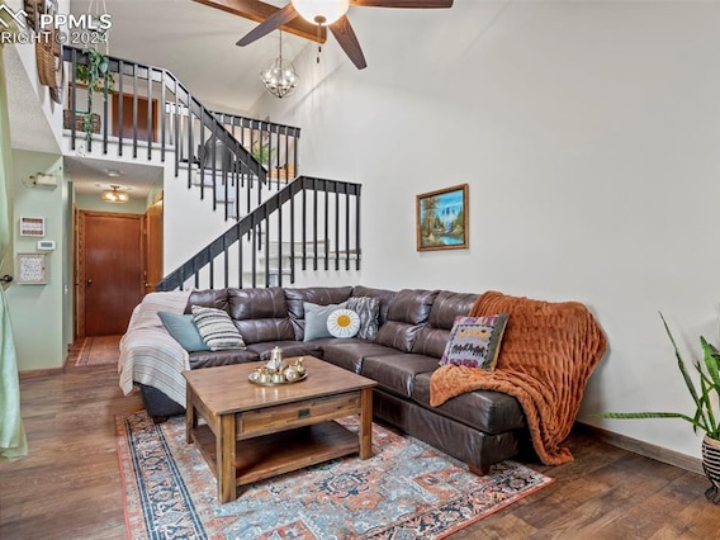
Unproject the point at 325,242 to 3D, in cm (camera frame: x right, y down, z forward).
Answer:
(-41, -32, 489)

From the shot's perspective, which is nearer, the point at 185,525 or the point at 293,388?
the point at 185,525

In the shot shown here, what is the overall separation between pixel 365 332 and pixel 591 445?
2021 mm

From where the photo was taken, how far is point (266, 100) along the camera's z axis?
810cm

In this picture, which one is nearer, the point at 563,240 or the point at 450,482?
the point at 450,482

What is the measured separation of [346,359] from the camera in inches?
134

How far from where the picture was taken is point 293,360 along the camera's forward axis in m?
2.76

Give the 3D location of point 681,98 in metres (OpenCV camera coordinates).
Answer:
(1.87, -1.00, 2.42)

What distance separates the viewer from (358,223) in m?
5.19

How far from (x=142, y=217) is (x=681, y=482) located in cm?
763

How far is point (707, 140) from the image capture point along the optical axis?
7.61 ft

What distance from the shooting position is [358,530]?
5.90 feet

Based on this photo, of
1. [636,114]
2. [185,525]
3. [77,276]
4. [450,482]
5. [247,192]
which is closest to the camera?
[185,525]

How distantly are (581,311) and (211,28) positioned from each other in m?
6.29

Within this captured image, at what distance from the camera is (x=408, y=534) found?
1774 millimetres

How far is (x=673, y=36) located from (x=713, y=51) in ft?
0.81

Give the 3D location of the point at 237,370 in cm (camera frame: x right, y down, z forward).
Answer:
(-81, 66, 273)

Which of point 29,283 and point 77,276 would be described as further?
point 77,276

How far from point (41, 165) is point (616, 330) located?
545 cm

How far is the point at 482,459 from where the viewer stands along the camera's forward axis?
224cm

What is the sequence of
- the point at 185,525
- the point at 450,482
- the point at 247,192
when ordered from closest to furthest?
the point at 185,525, the point at 450,482, the point at 247,192

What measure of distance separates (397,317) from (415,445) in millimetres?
1374

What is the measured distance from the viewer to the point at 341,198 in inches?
205
